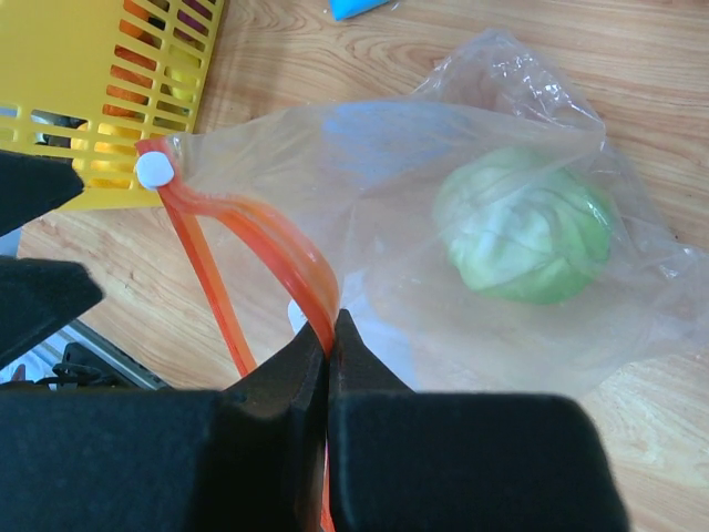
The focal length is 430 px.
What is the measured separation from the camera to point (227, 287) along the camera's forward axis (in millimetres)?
421

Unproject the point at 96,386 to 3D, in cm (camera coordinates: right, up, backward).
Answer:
(-28.8, -13.9, -48.4)

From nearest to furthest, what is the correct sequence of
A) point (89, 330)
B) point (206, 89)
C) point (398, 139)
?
point (398, 139) → point (206, 89) → point (89, 330)

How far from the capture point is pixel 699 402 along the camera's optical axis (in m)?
0.267

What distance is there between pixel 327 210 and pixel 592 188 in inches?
7.87

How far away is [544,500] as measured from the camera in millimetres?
29

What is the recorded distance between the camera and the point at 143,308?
47.2cm

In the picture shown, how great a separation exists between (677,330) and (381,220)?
215 mm

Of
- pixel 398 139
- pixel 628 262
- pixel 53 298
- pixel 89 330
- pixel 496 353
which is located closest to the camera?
pixel 53 298

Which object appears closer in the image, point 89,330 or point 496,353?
point 496,353

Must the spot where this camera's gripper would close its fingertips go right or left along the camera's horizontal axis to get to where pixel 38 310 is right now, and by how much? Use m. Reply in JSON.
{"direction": "left", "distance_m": 0.072}

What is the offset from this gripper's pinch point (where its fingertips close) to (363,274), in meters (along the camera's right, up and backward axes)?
(0.017, 0.010, -0.209)

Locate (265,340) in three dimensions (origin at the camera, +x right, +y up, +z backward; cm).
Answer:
(-8.1, -7.3, -40.4)

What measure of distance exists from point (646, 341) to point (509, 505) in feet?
1.018

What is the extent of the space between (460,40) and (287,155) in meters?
0.168

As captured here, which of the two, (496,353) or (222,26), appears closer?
(496,353)

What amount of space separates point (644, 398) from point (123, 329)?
497 mm

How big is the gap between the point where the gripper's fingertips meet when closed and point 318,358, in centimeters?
5.1

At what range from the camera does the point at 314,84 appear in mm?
374

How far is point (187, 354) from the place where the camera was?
0.447 metres

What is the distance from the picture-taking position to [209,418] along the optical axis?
1.28 inches

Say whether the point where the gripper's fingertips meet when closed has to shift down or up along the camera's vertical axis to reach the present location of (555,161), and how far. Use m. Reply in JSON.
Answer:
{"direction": "up", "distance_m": 0.090}

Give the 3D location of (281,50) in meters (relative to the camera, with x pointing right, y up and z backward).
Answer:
(-0.063, 0.192, -0.387)

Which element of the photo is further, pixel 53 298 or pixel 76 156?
pixel 76 156

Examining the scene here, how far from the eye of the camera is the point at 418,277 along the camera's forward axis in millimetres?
341

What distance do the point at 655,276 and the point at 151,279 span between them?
455mm

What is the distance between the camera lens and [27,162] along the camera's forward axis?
0.169 meters
